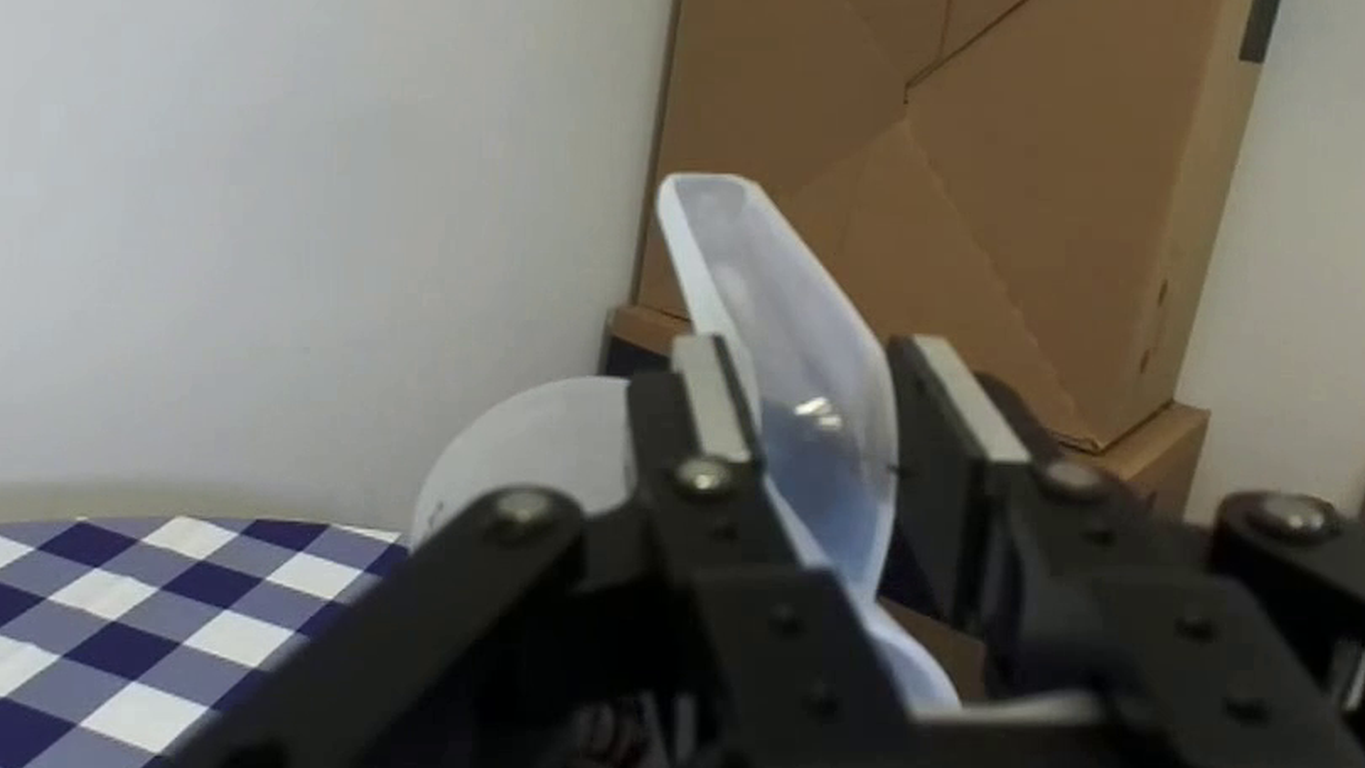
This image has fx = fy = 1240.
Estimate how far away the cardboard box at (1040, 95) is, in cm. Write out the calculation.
Real size ≈ 55.0 cm
Edges: (680, 1), (1237, 147)
Size in the image = sqrt((1237 - 680)^2 + (147 - 1)^2) = 576 px
Distance = focal length * real size / size in the image = 1240 * 55.0 / 576 = 118.4 cm
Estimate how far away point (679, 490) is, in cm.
12.6
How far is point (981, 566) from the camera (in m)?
0.13
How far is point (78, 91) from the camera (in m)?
0.78
